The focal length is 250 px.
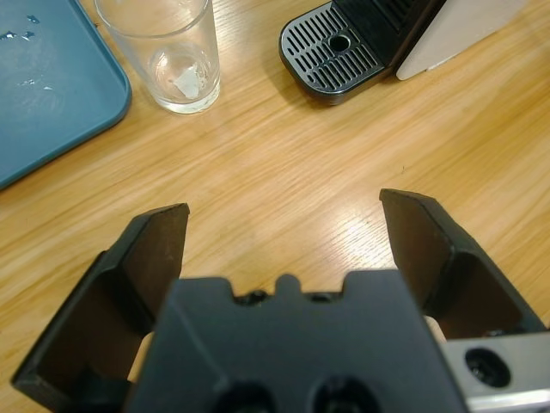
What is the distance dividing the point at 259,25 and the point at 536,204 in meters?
0.333

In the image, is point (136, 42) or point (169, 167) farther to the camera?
point (169, 167)

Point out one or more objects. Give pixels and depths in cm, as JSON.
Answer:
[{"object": "coffee", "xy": [185, 86], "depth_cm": 19.7}]

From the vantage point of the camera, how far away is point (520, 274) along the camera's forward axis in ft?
0.782

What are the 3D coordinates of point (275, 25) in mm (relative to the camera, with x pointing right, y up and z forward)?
(-5, 198, 255)

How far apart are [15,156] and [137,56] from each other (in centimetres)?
14.4

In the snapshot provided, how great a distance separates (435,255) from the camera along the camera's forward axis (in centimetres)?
8.1

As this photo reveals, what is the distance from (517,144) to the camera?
0.862ft

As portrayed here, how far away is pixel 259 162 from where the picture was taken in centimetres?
23.0

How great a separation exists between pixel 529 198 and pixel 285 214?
9.86 inches

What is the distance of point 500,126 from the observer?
0.866ft

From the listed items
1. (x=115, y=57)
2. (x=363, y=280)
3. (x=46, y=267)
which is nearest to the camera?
(x=363, y=280)

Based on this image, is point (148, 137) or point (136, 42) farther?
point (148, 137)

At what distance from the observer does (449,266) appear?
2.97 inches

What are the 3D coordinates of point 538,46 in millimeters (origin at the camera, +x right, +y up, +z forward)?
(315, 215, 292)

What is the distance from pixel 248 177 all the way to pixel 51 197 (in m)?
0.161

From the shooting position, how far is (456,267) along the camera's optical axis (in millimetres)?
75

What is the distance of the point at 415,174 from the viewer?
244 millimetres
